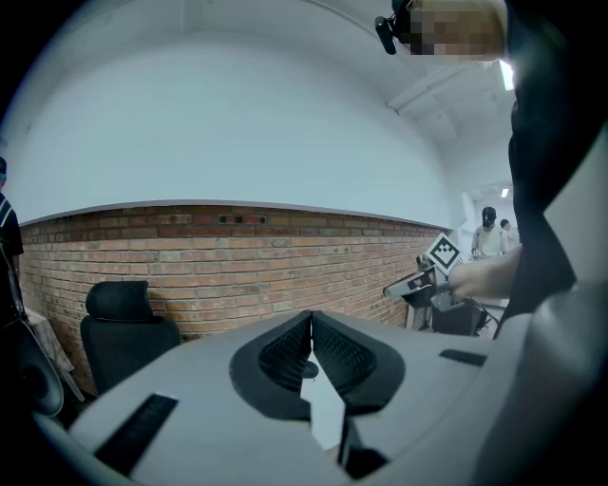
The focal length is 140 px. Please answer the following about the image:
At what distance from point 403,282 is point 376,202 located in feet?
2.437

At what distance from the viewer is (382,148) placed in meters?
0.972

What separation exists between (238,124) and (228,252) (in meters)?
0.624

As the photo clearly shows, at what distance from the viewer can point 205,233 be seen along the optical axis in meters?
0.601

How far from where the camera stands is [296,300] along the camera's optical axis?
0.780 m

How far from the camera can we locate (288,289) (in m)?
0.761

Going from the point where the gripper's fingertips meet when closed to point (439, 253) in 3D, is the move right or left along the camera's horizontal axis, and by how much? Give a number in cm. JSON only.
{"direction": "right", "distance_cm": 27.3}

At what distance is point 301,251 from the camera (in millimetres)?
804

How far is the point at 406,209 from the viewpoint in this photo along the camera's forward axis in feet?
3.475

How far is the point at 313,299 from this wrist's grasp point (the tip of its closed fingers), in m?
0.773

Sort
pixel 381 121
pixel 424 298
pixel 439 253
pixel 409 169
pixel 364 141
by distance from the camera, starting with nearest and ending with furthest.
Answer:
1. pixel 439 253
2. pixel 424 298
3. pixel 364 141
4. pixel 381 121
5. pixel 409 169

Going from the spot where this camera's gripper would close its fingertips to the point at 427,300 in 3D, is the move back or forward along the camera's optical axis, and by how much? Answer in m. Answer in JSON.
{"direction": "forward", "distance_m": 0.154}

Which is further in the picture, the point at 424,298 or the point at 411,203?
the point at 411,203

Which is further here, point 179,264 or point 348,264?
point 348,264

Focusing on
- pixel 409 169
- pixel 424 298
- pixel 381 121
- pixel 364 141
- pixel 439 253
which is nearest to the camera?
pixel 439 253

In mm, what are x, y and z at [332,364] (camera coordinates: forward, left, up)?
(78, -18, -82)

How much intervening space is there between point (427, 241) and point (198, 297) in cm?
234.1

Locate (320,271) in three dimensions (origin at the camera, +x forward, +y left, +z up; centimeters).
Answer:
(84.9, -9.0, -17.4)

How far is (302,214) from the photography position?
2.665ft

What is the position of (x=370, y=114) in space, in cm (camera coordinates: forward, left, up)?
(95.3, -56.9, 113.4)

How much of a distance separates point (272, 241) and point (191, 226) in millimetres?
407

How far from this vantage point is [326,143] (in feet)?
2.401

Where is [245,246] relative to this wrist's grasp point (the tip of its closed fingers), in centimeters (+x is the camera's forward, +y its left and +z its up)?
(57.0, 30.6, 3.3)

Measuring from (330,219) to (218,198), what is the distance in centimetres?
62.9

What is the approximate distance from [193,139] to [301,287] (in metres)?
0.917

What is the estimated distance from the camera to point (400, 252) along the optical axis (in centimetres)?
122.1

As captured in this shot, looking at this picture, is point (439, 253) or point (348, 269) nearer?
point (439, 253)
